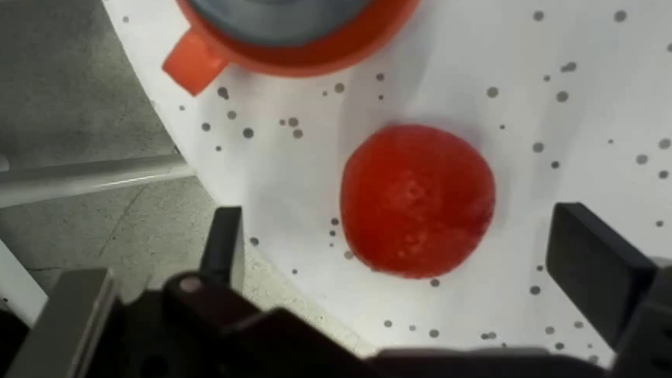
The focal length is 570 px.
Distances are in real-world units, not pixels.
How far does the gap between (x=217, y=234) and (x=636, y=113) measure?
0.124 meters

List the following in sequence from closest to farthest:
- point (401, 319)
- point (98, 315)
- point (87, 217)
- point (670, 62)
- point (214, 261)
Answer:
point (98, 315), point (214, 261), point (670, 62), point (401, 319), point (87, 217)

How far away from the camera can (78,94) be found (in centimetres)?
77.6

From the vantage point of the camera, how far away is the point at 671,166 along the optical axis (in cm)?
17.2

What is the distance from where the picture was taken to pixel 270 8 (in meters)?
0.098

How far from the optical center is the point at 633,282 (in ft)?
0.425

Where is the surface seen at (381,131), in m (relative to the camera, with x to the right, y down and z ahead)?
(0.013, -0.016, 0.159)

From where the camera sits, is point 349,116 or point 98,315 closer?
point 98,315

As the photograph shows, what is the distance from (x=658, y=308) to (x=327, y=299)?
0.114 m

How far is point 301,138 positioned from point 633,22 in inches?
3.89

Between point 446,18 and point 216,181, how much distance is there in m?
0.087

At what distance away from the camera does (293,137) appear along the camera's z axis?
0.581 feet

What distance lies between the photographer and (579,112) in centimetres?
16.8

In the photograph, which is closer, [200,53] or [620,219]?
[200,53]

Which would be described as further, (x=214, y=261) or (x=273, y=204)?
(x=273, y=204)

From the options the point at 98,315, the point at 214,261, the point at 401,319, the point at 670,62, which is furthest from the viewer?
the point at 401,319

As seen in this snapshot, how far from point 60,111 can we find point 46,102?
23 millimetres

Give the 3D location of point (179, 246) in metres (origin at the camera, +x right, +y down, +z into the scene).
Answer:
(-0.237, 0.087, 0.849)

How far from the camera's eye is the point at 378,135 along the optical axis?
15.8 centimetres

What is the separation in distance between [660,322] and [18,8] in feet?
2.771

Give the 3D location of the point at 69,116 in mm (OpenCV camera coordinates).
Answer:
(-382, -103, 789)

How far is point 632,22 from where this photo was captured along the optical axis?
0.519ft

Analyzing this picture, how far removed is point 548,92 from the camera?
16.7 centimetres
